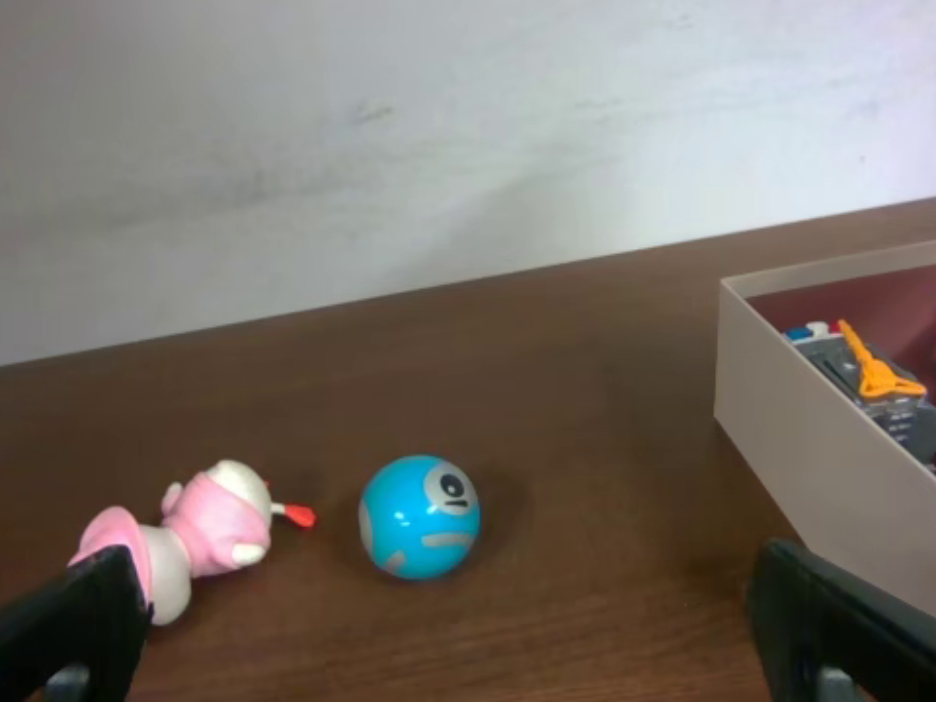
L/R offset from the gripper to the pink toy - left 12 cm
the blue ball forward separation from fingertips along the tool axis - 16 cm
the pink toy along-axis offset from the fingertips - 17 cm
